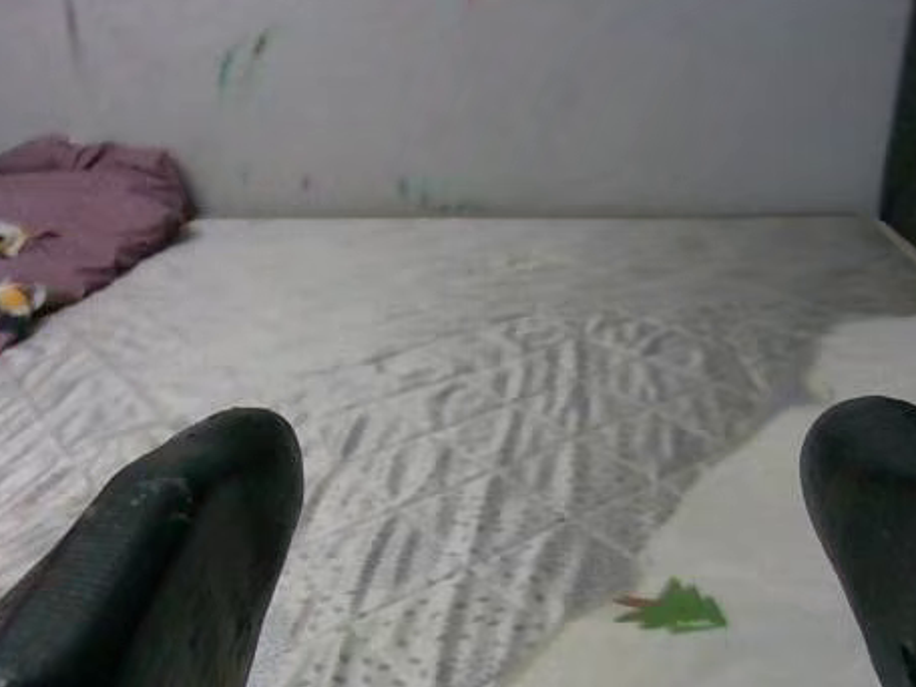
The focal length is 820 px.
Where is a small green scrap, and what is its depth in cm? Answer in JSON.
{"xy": [669, 609], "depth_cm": 36.7}
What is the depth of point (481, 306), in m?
1.070
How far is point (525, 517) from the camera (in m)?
0.656
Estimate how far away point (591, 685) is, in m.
0.350
